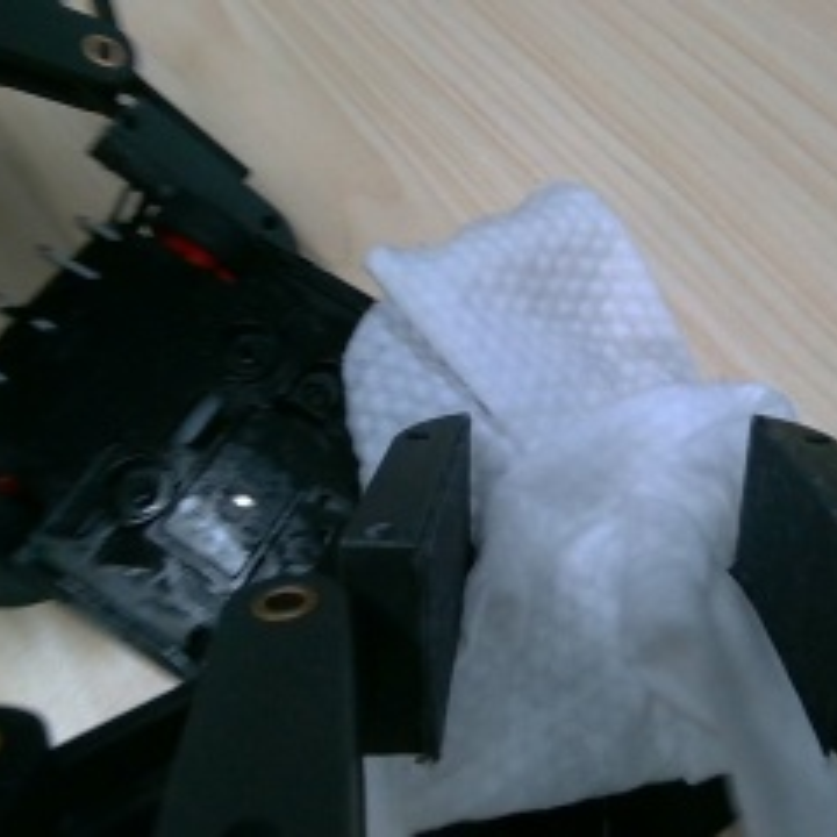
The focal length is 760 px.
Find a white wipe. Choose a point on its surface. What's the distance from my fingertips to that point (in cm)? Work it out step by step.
Where the fingertips would meet: at (592, 462), depth ≈ 11.2 cm
White wipe: at (622, 692), depth ≈ 9.0 cm
Forward = object depth − fingertip depth = 9.0 − 11.2 = -2.2 cm
Right of the fingertips ≈ 0.2 cm
Down from the fingertips ≈ 2.6 cm
Distance = √(forward² + right² + down²) = √((-2.2)² + 0.2² + 2.6²) = 3.4 cm
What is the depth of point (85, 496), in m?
0.112
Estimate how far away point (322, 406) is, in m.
0.102
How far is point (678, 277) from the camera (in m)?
0.181
